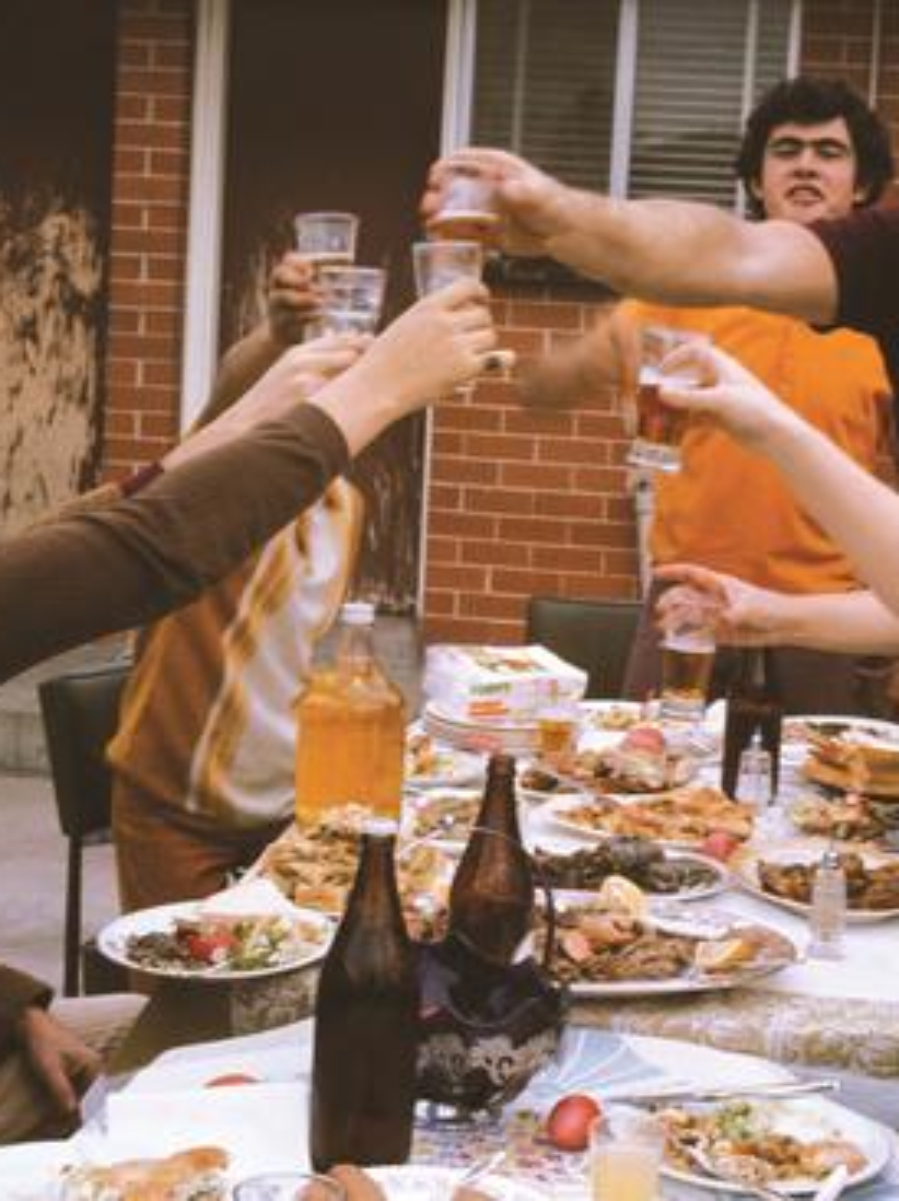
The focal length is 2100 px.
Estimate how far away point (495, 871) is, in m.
2.393
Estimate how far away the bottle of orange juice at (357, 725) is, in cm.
339.8
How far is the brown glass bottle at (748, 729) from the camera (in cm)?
385.4
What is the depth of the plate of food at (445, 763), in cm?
385.5
